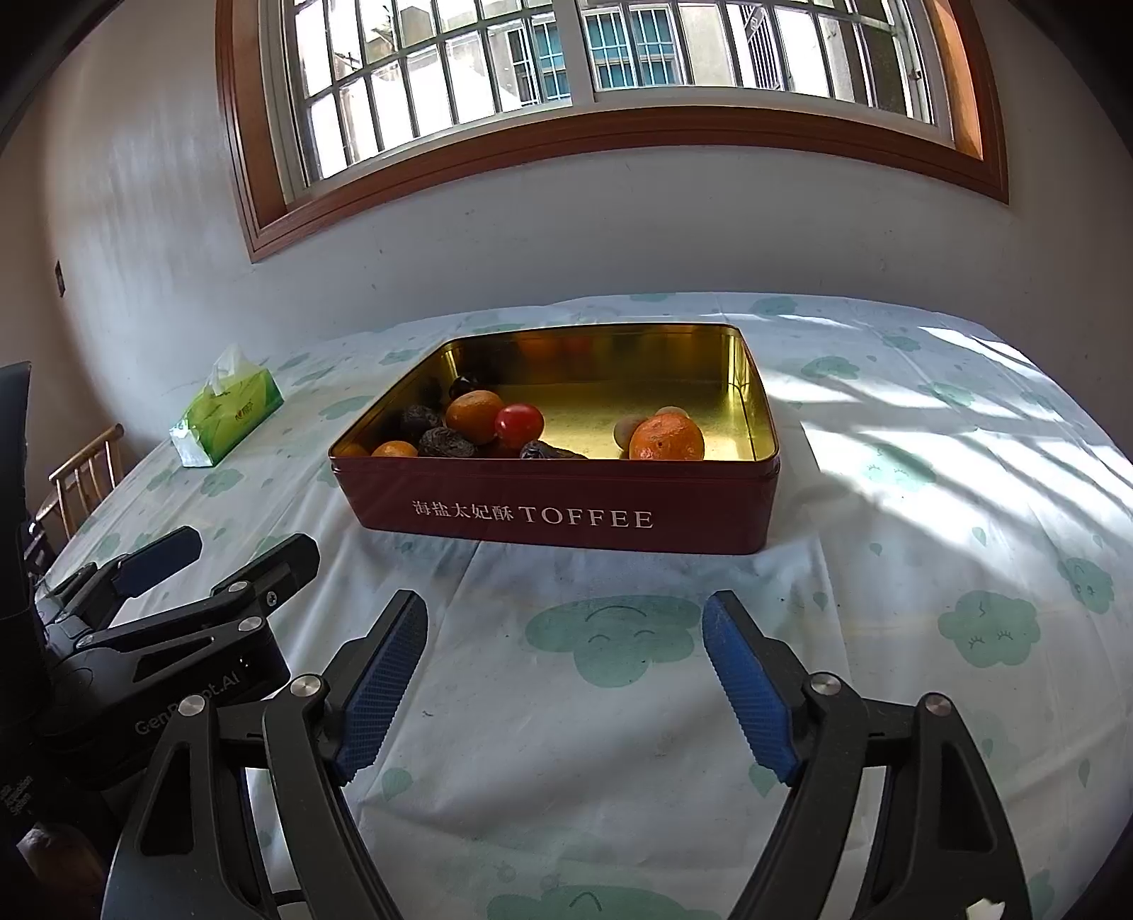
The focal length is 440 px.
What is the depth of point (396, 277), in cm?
70.8
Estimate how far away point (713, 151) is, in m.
0.479
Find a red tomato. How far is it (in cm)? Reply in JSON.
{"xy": [517, 423], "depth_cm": 26.8}
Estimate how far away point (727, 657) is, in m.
0.091
